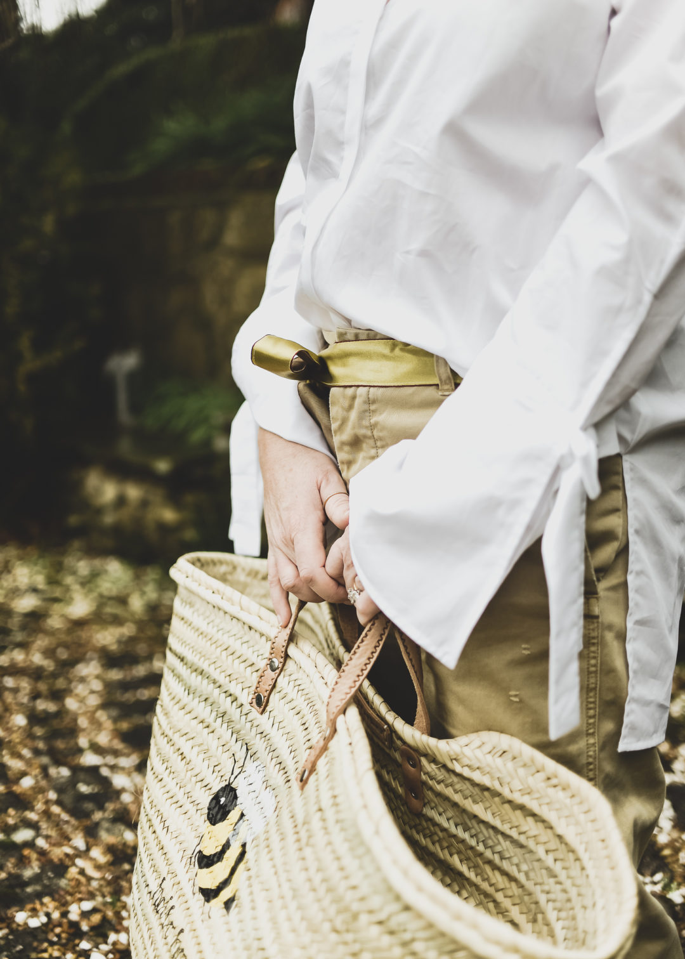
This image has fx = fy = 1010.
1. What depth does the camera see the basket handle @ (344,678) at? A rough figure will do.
Somewhere near 83 cm.
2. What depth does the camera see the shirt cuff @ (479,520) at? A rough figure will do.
Somewhere near 76 cm.
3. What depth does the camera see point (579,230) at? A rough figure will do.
Somewhere near 76 cm.
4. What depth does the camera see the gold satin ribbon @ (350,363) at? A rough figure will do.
Somewhere near 91 cm.
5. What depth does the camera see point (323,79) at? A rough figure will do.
Somewhere near 87 cm.
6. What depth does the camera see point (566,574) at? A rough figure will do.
Somewhere near 74 cm.
